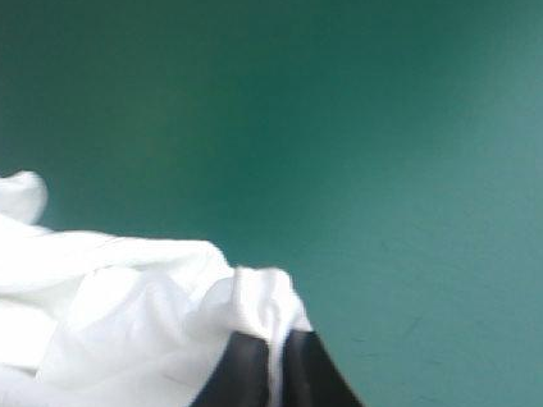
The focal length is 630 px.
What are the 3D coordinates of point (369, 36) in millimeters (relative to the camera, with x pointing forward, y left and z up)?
(526, -81, 138)

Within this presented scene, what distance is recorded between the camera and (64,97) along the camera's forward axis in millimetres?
514

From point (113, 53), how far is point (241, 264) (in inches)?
9.12

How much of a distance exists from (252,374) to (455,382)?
0.307m

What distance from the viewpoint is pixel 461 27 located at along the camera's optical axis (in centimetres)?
52.2

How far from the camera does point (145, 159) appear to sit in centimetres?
47.7

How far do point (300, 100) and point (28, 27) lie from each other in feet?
0.837

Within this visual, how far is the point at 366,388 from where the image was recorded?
37.4cm

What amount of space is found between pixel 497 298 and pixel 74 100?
0.351 meters

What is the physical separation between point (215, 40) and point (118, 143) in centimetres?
12.6

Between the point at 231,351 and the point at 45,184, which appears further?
the point at 45,184

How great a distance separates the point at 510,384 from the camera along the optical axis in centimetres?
37.1

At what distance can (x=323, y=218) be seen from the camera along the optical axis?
17.26 inches

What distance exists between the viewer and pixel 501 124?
469 mm

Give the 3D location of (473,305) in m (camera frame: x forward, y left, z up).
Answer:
(0.398, -0.126, -0.064)

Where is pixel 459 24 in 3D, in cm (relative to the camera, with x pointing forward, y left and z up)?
(52.4, -15.4, 14.7)

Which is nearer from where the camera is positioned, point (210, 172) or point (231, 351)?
point (231, 351)

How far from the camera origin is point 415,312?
0.397 metres

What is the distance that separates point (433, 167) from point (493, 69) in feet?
0.345

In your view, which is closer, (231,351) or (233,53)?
(231,351)

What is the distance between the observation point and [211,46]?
53.3 cm
